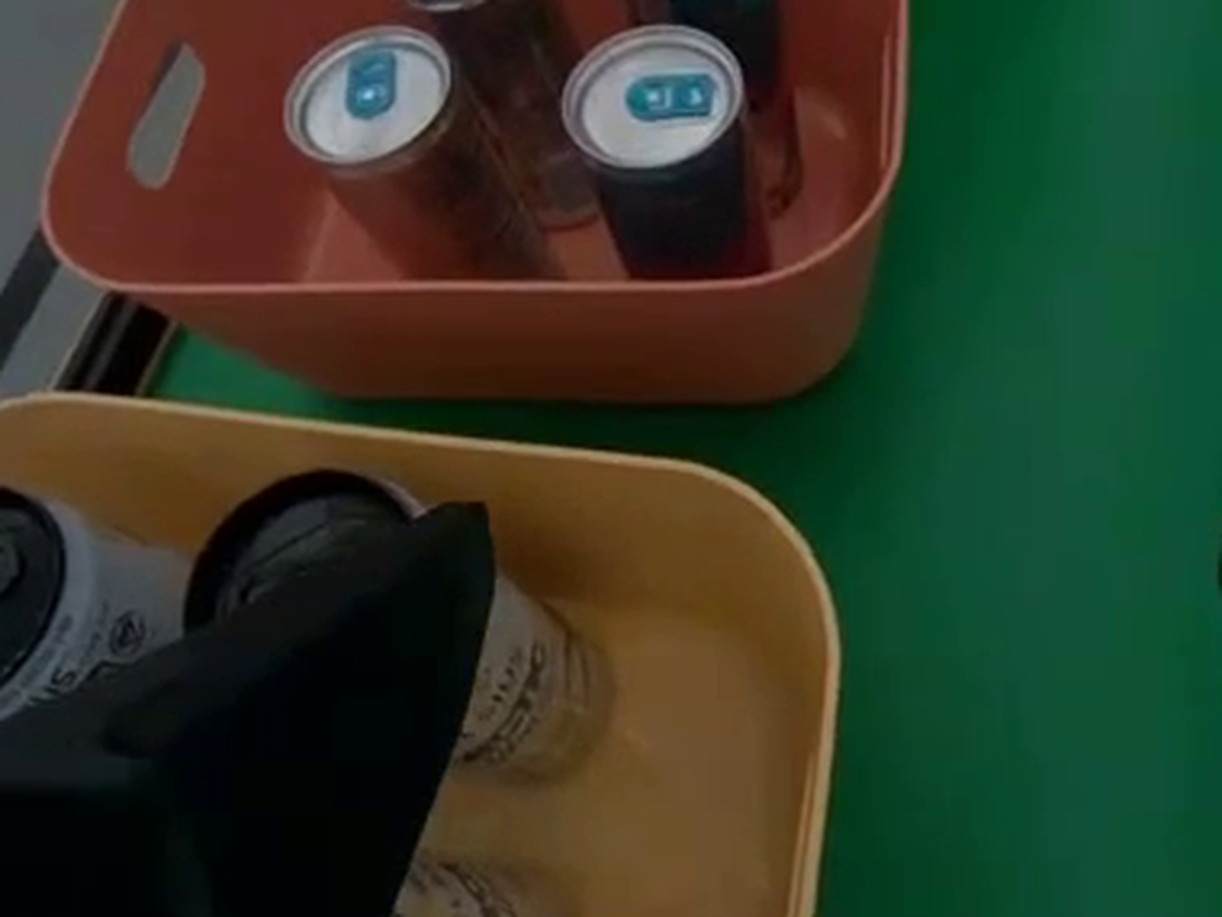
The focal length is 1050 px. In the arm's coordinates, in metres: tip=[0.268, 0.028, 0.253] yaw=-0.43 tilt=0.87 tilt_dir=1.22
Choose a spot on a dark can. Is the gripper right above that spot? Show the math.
Dark can: at (384, 117)
Going straight down, the gripper lands at: (868, 826)
Error right in the image: about -0.137 m
Error up in the image: about 0.187 m
Image right, in the arm's axes = (cos(yaw), sin(yaw)) = (cos(-0.43), sin(-0.43)) = (0.909, -0.417)
Image up, in the arm's axes = (-sin(yaw), cos(yaw)) = (0.417, 0.909)
Move = error right * image right + error up * image up = -0.137 * (0.909, -0.417) + 0.187 * (0.417, 0.909) = (-0.047, 0.227) m
New position = tip + move = (0.268, 0.028) + (-0.047, 0.227) = (0.221, 0.255) m
Distance to move = sqrt((-0.047)^2 + 0.227^2) = 0.232 m
Lined up (within 0.02 m)? 0.232 >= 0.02, so no
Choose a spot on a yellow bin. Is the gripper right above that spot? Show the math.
Yellow bin: at (670, 831)
Going straight down, the gripper lands at: (868, 826)
Error right in the image: about -0.063 m
Error up in the image: about -0.001 m
Image right, in the arm's axes = (cos(yaw), sin(yaw)) = (cos(-0.43), sin(-0.43)) = (0.909, -0.417)
Image up, in the arm's axes = (-sin(yaw), cos(yaw)) = (0.417, 0.909)
Move = error right * image right + error up * image up = -0.063 * (0.909, -0.417) + (-0.001) * (0.417, 0.909) = (-0.058, 0.025) m
New position = tip + move = (0.268, 0.028) + (-0.058, 0.025) = (0.210, 0.053) m
Distance to move = sqrt((-0.058)^2 + 0.025^2) = 0.063 m
Lined up (within 0.02 m)? 0.063 >= 0.02, so no
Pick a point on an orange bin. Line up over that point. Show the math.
Orange bin: at (226, 246)
Going straight down, the gripper lands at: (868, 826)
Error right in the image: about -0.240 m
Error up in the image: about 0.208 m
Image right, in the arm's axes = (cos(yaw), sin(yaw)) = (cos(-0.43), sin(-0.43)) = (0.909, -0.417)
Image up, in the arm's axes = (-sin(yaw), cos(yaw)) = (0.417, 0.909)
Move = error right * image right + error up * image up = -0.240 * (0.909, -0.417) + 0.208 * (0.417, 0.909) = (-0.131, 0.289) m
New position = tip + move = (0.268, 0.028) + (-0.131, 0.289) = (0.137, 0.317) m
Distance to move = sqrt((-0.131)^2 + 0.289^2) = 0.317 m
Lined up before the move (within 0.02 m)? 0.317 >= 0.02, so no
